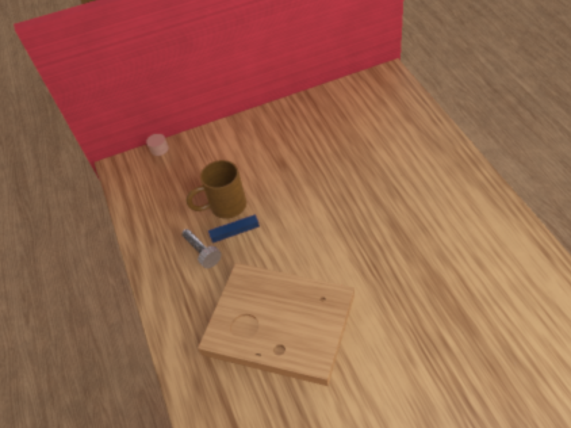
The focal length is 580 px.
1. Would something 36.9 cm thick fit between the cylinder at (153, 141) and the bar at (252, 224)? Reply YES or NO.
NO
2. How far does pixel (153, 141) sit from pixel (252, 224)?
approximately 29.5 cm
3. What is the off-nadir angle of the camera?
approximately 39 deg
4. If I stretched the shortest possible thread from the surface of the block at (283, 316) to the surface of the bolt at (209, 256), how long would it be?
approximately 3.6 cm
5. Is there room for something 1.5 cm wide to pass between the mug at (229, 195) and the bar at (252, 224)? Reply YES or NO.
YES
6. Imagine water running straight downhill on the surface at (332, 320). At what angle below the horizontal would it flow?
approximately 0 deg
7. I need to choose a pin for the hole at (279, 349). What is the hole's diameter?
approximately 1.8 cm
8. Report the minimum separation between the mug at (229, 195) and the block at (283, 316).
approximately 11.6 cm
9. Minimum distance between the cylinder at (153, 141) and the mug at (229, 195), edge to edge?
approximately 16.5 cm
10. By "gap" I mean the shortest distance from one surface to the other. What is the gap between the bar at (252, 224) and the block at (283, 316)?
approximately 7.3 cm
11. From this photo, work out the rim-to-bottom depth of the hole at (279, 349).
approximately 0.9 cm
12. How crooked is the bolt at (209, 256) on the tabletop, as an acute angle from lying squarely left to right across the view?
approximately 50 deg
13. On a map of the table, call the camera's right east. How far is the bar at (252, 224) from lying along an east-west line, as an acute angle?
approximately 19 deg
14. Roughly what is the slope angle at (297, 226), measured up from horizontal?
approximately 0 deg
